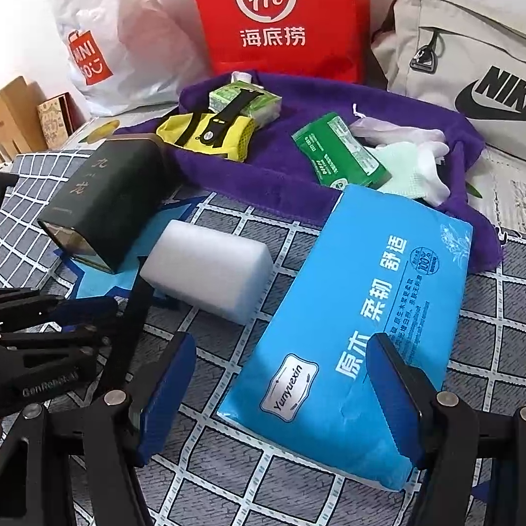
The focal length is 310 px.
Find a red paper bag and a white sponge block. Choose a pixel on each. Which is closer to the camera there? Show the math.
Red paper bag: pixel (303, 29), depth ≈ 30.9 cm
White sponge block: pixel (220, 273), depth ≈ 18.7 cm
Compare the depths: 18.7 < 30.9
Answer: white sponge block
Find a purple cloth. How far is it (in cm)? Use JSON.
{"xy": [275, 179], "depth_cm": 22.6}
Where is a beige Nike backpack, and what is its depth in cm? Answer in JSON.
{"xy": [432, 61], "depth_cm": 26.9}
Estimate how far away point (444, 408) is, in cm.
6.7
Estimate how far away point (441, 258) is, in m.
0.14
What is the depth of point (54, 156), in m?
0.35
